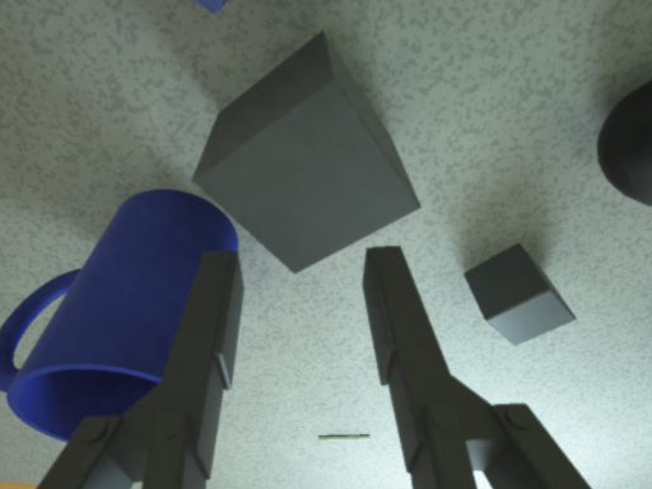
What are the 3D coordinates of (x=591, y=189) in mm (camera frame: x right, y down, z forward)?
(142, -31, 212)

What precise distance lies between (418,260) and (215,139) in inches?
5.89

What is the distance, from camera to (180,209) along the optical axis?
0.185 meters

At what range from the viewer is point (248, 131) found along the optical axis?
12.1 cm

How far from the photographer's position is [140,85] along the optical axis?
158 millimetres

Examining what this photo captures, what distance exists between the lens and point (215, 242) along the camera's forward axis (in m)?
0.188

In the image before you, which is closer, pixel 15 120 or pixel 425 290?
pixel 15 120

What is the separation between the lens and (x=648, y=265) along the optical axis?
25.7cm

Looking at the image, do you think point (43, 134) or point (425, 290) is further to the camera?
point (425, 290)

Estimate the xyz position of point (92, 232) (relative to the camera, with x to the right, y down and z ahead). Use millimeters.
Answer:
(-135, -7, 210)

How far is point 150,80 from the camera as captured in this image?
0.156 m

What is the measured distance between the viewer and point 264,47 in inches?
5.95

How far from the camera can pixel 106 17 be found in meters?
0.139

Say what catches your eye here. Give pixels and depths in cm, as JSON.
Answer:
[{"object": "block", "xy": [306, 161], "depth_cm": 12.3}, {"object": "mug", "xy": [110, 315], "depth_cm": 13.4}, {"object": "cube", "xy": [517, 296], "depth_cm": 21.8}]

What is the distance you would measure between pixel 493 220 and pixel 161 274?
0.180m

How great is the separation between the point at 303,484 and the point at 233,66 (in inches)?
20.54

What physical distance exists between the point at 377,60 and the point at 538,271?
0.145 metres
